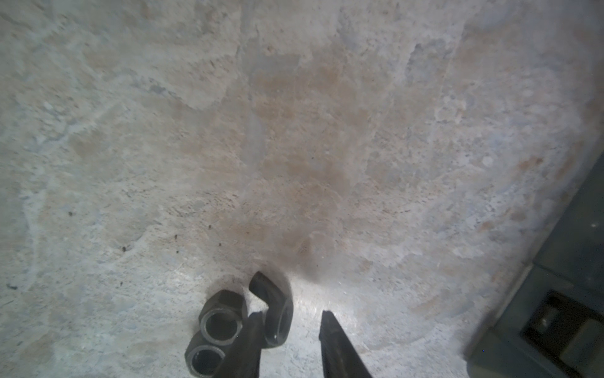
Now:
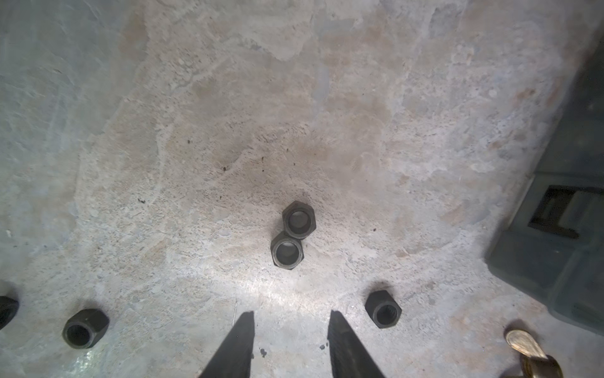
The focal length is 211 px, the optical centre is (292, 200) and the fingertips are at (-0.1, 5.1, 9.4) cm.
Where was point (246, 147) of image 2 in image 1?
[153, 222]
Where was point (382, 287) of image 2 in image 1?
out of view
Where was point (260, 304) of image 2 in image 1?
out of view
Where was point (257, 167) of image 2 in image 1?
[169, 248]
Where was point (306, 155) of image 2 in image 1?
[235, 233]
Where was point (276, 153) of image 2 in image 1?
[195, 230]
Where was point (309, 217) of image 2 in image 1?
[234, 320]
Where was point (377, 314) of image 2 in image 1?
out of view
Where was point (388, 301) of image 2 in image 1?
out of view
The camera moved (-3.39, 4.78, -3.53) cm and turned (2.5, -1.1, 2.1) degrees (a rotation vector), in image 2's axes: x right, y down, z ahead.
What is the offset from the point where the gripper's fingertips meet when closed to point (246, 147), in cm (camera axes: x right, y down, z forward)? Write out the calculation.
In image 1: (153, 222)
Lens distortion: small
Corrected for the turn = (153, 222) rotated by (-2.5, 1.1, -2.1) degrees = (159, 236)
Parallax in y = 236 − 147 = 89 px
Pixels from centre = 236 − 200 = 36 px
Depth = (focal length × move down − pixels from centre × move ahead) ÷ parallax = (211 × 4.78 − 36 × (-3.53)) ÷ 89 = (1008.58 − (-127.08)) ÷ 89 = 1135.66 ÷ 89 = 12.8 cm
Right of the camera ≈ -2.8 cm
Down from the camera ≈ -3.0 cm
Offset = (right, down, depth) − fingertips = (-2.8, -3.0, 12.8) − (-0.1, 5.1, 9.4) = (-2.7, -8.1, 3.4) cm
Between the fingers? no
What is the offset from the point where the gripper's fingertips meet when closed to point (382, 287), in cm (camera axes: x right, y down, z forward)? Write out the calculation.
In image 1: out of view, so can't triangulate
Depth by eye ≈ 15.5 cm
Right of the camera ≈ 6.6 cm
Down from the camera ≈ 6.0 cm
Offset = (right, down, depth) − fingertips = (6.6, 6.0, 15.5) − (-0.1, 5.1, 9.4) = (6.7, 0.9, 6.1) cm
Between the fingers? no
